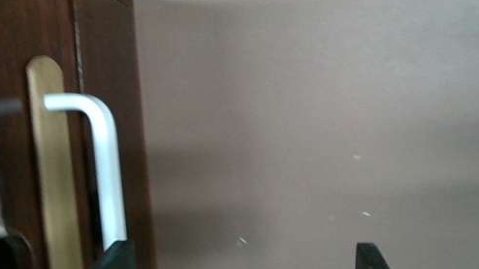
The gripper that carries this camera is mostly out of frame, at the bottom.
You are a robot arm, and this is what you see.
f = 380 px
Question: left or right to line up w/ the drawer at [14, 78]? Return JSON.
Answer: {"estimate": "left"}

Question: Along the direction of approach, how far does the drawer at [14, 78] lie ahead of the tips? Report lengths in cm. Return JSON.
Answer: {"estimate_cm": 2}

